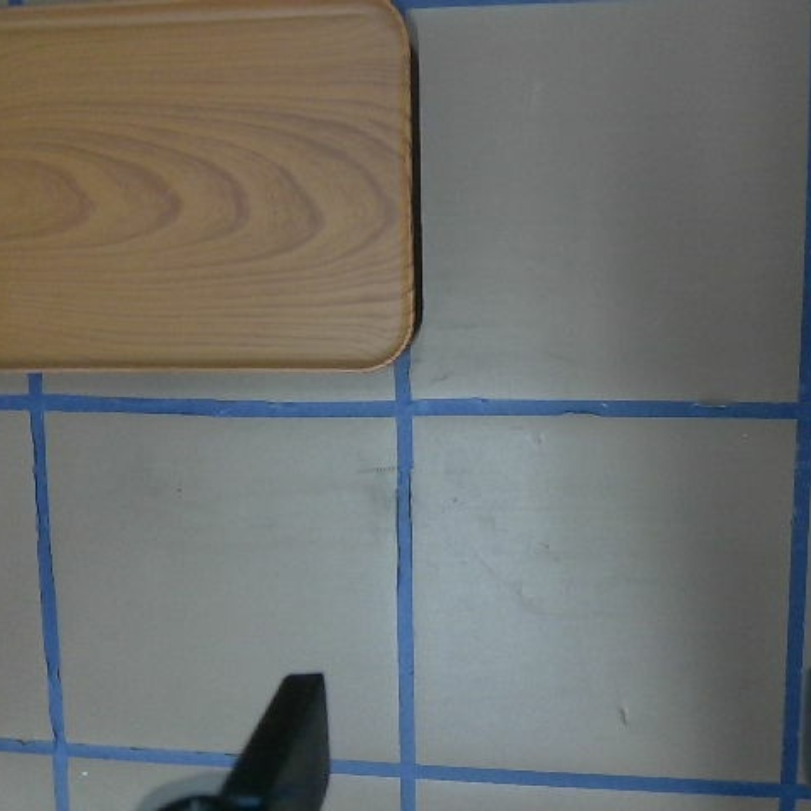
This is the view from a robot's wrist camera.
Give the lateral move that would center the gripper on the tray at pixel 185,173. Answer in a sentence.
It comes to 206 millimetres left.
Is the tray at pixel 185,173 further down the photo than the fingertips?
No.
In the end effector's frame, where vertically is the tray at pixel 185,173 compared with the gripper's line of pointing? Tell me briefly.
Should be 167 millimetres up.
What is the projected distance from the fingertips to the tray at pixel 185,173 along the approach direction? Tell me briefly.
Around 338 millimetres to go.
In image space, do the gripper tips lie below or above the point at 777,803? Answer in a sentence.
The gripper tips appear above the point at 777,803 in the photo.
